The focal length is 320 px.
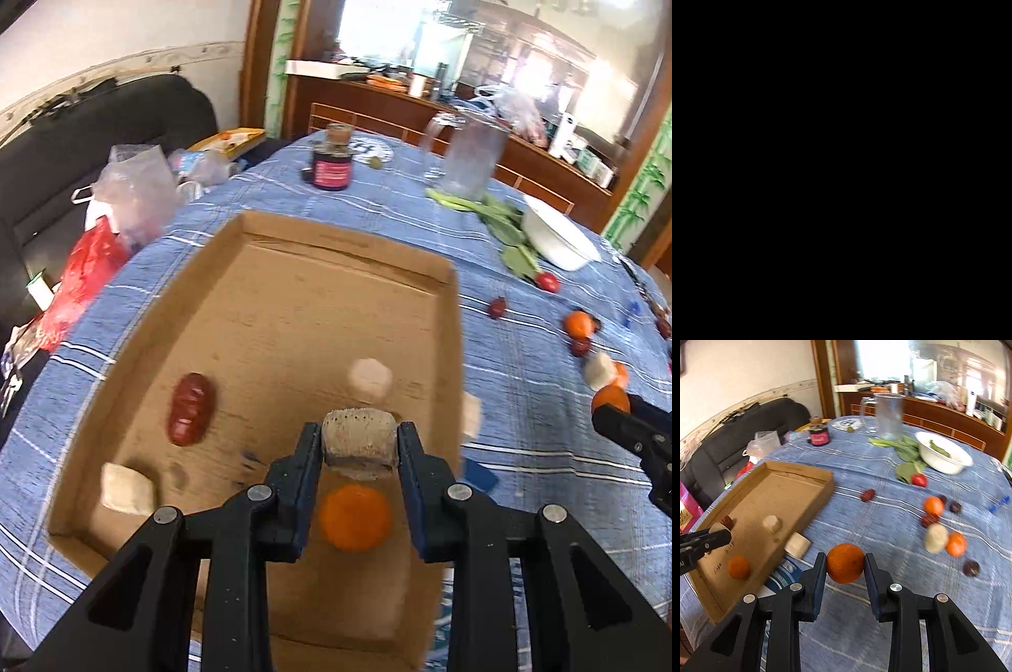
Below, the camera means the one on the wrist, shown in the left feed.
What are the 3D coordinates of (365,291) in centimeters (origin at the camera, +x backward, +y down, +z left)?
(-27.7, -3.9, -2.6)

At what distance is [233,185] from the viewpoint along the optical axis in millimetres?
360

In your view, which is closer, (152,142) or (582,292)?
(582,292)

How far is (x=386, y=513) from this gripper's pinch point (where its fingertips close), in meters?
0.055

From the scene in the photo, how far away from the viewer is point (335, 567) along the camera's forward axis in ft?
0.462

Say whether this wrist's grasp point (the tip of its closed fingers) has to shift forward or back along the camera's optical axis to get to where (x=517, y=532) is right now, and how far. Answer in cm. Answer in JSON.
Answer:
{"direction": "back", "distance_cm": 7.1}

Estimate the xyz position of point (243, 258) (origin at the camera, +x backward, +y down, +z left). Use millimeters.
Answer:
(-286, -74, 88)

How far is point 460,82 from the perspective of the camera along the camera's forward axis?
0.841m

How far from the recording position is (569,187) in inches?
28.46

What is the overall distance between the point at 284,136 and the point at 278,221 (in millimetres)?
1155

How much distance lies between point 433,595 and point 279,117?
5.284 feet

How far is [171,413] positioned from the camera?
163mm

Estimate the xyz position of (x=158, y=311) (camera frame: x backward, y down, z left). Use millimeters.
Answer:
(-198, -18, 125)

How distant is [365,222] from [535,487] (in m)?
0.321

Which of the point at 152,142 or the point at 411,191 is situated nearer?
the point at 411,191

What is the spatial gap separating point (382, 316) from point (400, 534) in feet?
0.553

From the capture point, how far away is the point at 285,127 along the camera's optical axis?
1.114 m

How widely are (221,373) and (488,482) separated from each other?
0.199 meters

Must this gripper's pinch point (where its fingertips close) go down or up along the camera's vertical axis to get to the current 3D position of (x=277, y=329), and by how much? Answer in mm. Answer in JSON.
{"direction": "up", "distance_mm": 45}

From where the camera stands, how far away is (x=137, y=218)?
1.833ft

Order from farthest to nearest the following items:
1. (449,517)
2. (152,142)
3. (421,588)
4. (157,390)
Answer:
1. (152,142)
2. (157,390)
3. (421,588)
4. (449,517)

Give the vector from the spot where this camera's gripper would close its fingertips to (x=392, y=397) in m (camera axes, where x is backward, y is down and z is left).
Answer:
(-0.087, 0.003, -0.030)

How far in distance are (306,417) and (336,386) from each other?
0.032 metres

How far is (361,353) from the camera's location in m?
0.235

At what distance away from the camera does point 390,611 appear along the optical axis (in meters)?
0.126

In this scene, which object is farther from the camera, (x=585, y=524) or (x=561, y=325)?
(x=561, y=325)

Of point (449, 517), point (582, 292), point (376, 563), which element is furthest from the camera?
point (582, 292)
